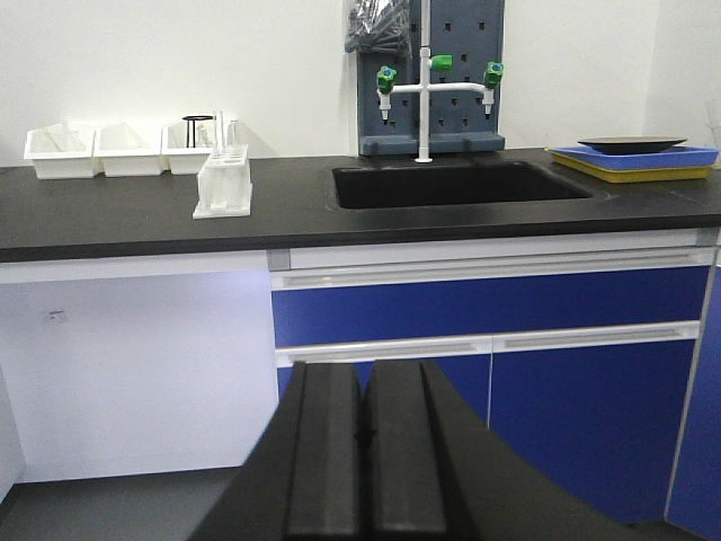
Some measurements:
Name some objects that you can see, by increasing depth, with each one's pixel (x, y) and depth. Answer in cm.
- blue cabinet: [602, 423], 108.4 cm
- blue tray: [675, 157], 116.5 cm
- black shallow bowl: [633, 144], 119.7 cm
- yellow tray: [691, 173], 120.2 cm
- white lab faucet: [493, 72], 122.7 cm
- white plastic bin: [184, 158], 136.5 cm
- white plastic bin: [60, 150], 141.2 cm
- black sink: [412, 186], 142.7 cm
- clear plastic bag: [375, 26], 142.7 cm
- white plastic bin: [125, 149], 148.3 cm
- dark blue pegboard: [470, 30], 150.9 cm

